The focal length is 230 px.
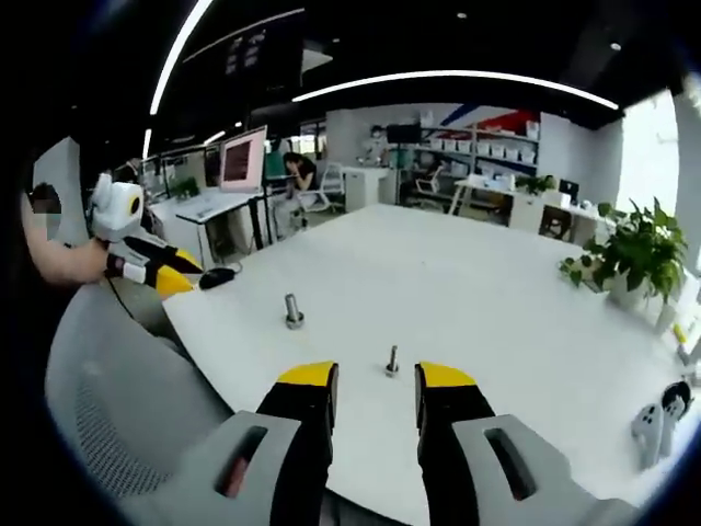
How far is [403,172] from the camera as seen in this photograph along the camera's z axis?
451.5cm

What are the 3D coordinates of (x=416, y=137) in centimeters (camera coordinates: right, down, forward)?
(86.9, -224.7, 371.7)

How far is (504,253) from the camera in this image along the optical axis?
71.1cm

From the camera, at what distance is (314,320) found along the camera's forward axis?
42.4cm

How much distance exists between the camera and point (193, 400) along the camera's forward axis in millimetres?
213

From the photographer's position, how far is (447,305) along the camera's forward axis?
46.7 centimetres

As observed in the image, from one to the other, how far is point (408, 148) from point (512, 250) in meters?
4.455

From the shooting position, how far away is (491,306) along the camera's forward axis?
45.4cm

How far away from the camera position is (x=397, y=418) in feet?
0.809

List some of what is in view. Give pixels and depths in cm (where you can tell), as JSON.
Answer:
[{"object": "thin stud", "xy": [393, 361], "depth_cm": 30.8}, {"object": "post", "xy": [294, 310], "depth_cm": 38.9}, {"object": "person", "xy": [299, 178], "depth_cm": 243.4}, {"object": "potted plant", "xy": [631, 258]}]

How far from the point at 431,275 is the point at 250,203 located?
24.06 inches

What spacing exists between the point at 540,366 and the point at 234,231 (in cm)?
273.6

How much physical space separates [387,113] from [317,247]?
575.1cm

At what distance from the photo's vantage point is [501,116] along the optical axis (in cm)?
390.5

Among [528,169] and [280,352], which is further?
[528,169]

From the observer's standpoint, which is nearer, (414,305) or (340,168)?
(414,305)

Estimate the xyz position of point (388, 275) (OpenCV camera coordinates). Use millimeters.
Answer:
(49, 35, 581)

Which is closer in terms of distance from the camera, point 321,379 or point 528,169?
point 321,379
